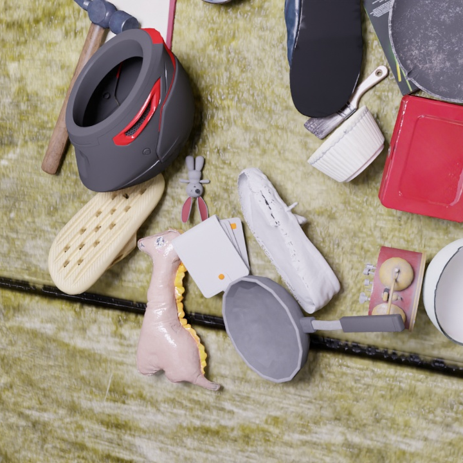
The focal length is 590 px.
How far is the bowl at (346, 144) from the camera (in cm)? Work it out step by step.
Opposite edges: (313, 166), (370, 112)
Actual size: about 11.5 cm
Size in the image = sqrt((370 - 313)^2 + (166 - 112)^2) = 79 px
Distance = focal length * actual size / size in the image = 590 * 11.5 / 79 = 85.9 cm
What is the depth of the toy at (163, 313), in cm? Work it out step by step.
Opposite edges: (170, 229), (213, 391)
Actual size: about 28.6 cm
Size in the image = sqrt((213 - 170)^2 + (391 - 229)^2) = 168 px
Distance = focal length * actual size / size in the image = 590 * 28.6 / 168 = 100.4 cm
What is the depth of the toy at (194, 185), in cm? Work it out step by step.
Opposite edges: (198, 155), (201, 221)
Actual size: about 10.9 cm
Size in the image = sqrt((201 - 198)^2 + (221 - 155)^2) = 66 px
Distance = focal length * actual size / size in the image = 590 * 10.9 / 66 = 97.4 cm
